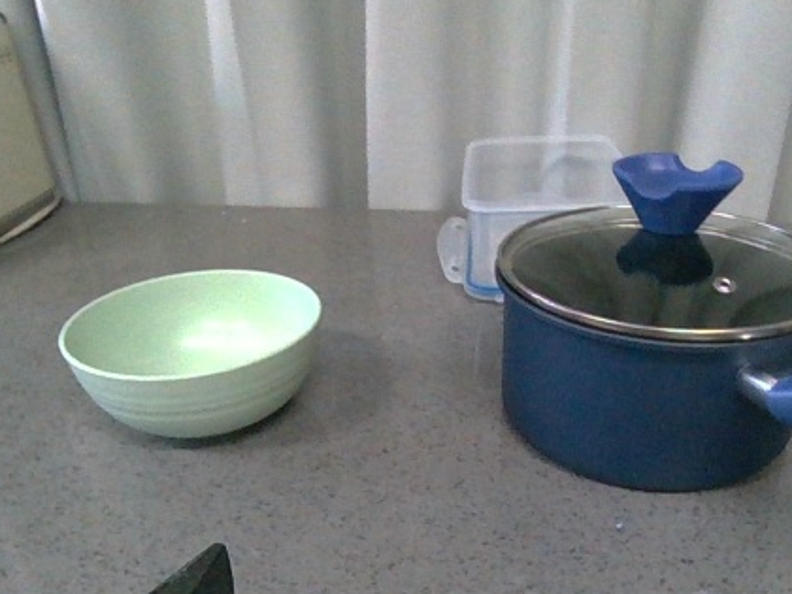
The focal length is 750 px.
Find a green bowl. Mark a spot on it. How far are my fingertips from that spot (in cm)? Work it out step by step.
Where the fingertips would meet: pixel (523, 566), depth ≈ 10.0 cm
Green bowl: pixel (189, 355), depth ≈ 45.9 cm
Ahead = object depth - fingertip depth = 45.9 - 10.0 = 35.9 cm
Right of the fingertips ≈ -17.7 cm
Down from the fingertips ≈ -4.8 cm
Distance = sqrt(ahead^2 + right^2 + down^2) = sqrt(35.9^2 + (-17.7)^2 + (-4.8)^2) = 40.3 cm
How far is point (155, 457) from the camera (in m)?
0.39
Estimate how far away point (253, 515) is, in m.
0.35
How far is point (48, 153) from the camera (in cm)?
74.3
